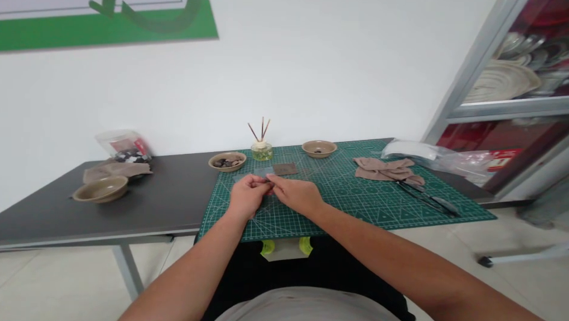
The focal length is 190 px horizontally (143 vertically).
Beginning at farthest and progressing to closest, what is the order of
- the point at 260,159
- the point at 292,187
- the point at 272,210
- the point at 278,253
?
the point at 278,253 → the point at 260,159 → the point at 272,210 → the point at 292,187

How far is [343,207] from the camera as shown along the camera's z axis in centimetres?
42.2

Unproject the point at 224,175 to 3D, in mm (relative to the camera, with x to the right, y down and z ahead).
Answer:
(-180, 59, 554)

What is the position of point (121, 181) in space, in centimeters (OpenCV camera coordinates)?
(-44.4, 7.5, 49.4)

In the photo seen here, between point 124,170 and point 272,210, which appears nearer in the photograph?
point 272,210

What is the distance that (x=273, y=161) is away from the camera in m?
0.620

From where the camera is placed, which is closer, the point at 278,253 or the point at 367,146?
the point at 367,146

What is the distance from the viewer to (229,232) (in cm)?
32.2

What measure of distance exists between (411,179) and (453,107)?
43.7 centimetres

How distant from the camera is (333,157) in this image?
0.629 m

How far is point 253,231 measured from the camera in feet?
1.238

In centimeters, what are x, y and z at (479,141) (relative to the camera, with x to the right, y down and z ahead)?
(149.3, -18.8, 149.2)

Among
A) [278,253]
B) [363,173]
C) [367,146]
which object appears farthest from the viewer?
[278,253]

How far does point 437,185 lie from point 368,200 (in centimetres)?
19.2

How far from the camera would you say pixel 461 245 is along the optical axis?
104.2 cm

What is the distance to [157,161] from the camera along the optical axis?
686 millimetres

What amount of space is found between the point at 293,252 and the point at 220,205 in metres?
0.781

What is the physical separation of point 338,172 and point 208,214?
36.8cm

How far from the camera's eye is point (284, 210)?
0.421m

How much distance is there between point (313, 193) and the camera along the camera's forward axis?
14.90 inches

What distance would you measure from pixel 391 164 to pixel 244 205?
1.397 feet

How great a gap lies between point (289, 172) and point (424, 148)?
415mm
